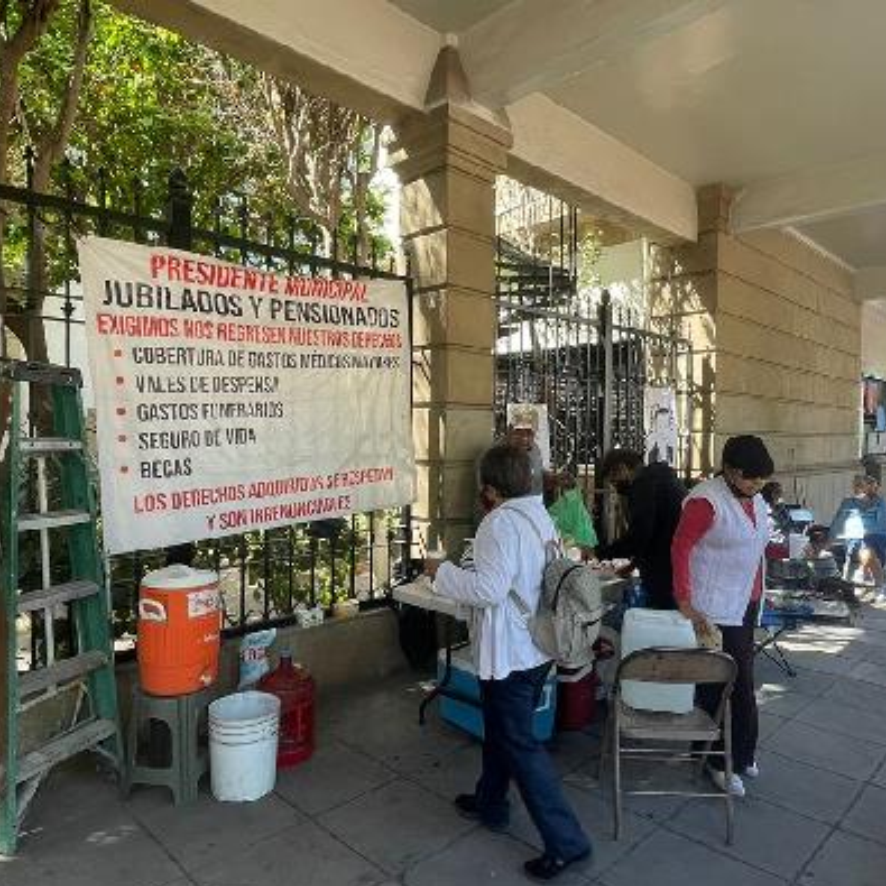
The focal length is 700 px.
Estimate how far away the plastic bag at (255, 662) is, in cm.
366.2
